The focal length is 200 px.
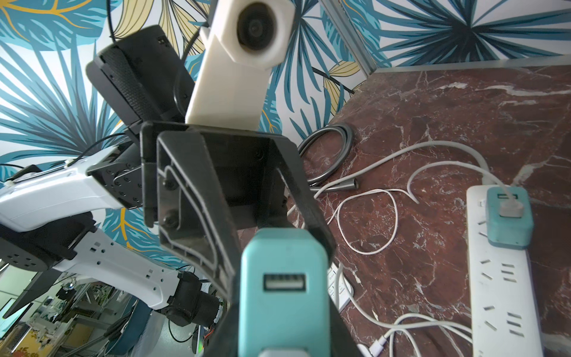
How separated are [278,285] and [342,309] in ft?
1.025

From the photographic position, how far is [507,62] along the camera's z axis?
34.4 cm

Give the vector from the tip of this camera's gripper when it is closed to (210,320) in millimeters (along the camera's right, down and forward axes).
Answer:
(-166, 270, 381)

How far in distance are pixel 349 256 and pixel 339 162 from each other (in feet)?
0.668

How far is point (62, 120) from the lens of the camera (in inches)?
20.81

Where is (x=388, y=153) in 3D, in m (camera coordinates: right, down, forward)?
(0.222, -0.043, 0.411)

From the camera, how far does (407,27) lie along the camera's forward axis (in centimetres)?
46.7

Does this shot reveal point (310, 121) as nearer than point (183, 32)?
No

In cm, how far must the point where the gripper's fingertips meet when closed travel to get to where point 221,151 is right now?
7.9

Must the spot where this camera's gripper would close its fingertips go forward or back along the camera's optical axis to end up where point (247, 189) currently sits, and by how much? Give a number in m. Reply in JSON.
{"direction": "forward", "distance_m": 0.050}

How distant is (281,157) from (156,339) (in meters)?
0.855

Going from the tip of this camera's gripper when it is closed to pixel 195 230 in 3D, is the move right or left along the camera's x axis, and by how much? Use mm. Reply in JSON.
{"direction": "left", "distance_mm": 49}

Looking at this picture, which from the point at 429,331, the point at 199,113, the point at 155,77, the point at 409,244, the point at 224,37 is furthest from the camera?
the point at 409,244

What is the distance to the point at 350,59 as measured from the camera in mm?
672

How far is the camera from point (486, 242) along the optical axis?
0.701ft

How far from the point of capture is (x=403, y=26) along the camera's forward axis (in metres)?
0.474

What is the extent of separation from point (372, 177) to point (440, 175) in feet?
0.368

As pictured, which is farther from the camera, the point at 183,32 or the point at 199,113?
the point at 183,32

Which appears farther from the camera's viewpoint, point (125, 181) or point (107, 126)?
point (107, 126)

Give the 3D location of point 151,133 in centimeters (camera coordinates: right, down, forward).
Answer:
(-7.3, -2.2, 11.3)

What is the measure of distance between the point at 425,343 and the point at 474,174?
0.216m

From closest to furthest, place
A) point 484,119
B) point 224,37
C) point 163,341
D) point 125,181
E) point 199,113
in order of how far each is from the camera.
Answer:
point 224,37 → point 199,113 → point 125,181 → point 484,119 → point 163,341

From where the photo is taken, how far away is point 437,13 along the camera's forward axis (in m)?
0.395

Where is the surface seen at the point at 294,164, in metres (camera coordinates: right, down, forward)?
(0.009, -0.006, 0.122)

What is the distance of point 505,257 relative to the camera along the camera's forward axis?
0.649ft

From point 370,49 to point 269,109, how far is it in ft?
1.171

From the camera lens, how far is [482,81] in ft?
1.141
